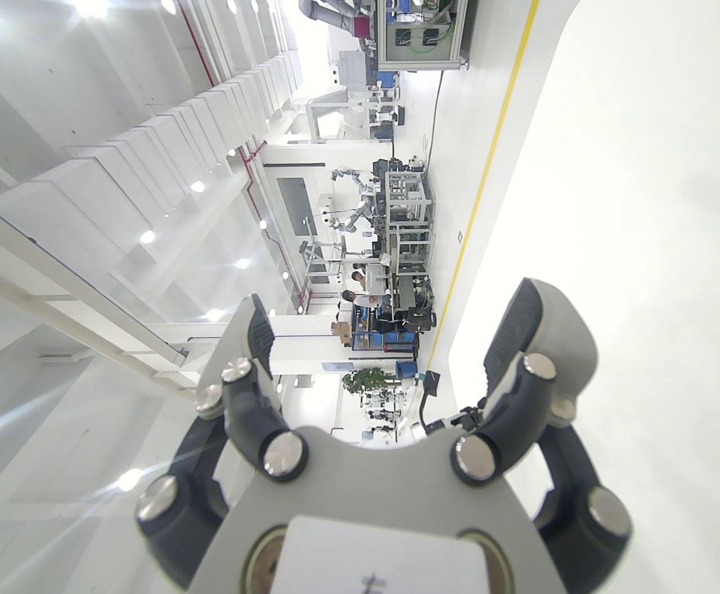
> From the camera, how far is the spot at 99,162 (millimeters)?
2421 millimeters.
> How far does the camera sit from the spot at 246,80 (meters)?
4.220 meters.
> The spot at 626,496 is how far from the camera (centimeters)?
26.3 centimeters.
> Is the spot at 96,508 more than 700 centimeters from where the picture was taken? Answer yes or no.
No.
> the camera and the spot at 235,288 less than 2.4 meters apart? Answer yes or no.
No.
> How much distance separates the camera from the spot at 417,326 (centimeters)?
437.1 centimeters.
